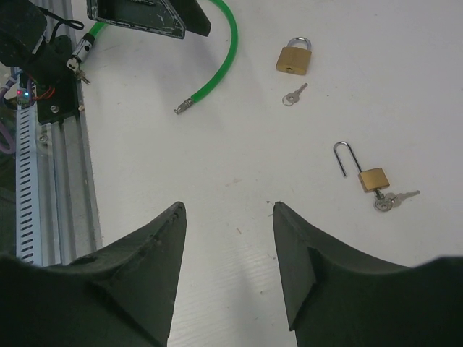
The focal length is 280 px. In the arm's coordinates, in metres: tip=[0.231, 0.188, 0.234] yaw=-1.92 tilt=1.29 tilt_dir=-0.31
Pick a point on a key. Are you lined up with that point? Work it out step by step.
Key: at (291, 97)
Spot straight below the gripper: (254, 258)
Error right in the image ≈ 0.065 m
Error up in the image ≈ 0.237 m
Image right, in the arm's axes = (cos(yaw), sin(yaw)) = (cos(-1.92), sin(-1.92)) = (-0.342, -0.940)
Image up, in the arm's axes = (-sin(yaw), cos(yaw)) = (0.940, -0.342)
Move = error right × image right + error up × image up = 0.065 × (-0.342, -0.940) + 0.237 × (0.940, -0.342) = (0.201, -0.142) m
New position = tip + move = (0.231, 0.188) + (0.201, -0.142) = (0.432, 0.046) m
Length of the move = √(0.201² + (-0.142)²) = 0.246 m
Lined up (within 0.02 m)? 0.246 ≥ 0.02, so no
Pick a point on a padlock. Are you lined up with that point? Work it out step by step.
Padlock: at (294, 58)
Spot straight below the gripper: (254, 258)
Error right in the image ≈ 0.074 m
Error up in the image ≈ 0.300 m
Image right, in the arm's axes = (cos(yaw), sin(yaw)) = (cos(-1.92), sin(-1.92)) = (-0.342, -0.940)
Image up, in the arm's axes = (-sin(yaw), cos(yaw)) = (0.940, -0.342)
Move = error right × image right + error up × image up = 0.074 × (-0.342, -0.940) + 0.300 × (0.940, -0.342) = (0.257, -0.172) m
New position = tip + move = (0.231, 0.188) + (0.257, -0.172) = (0.488, 0.016) m
Length of the move = √(0.257² + (-0.172)²) = 0.309 m
Lined up (within 0.02 m)? 0.309 ≥ 0.02, so no
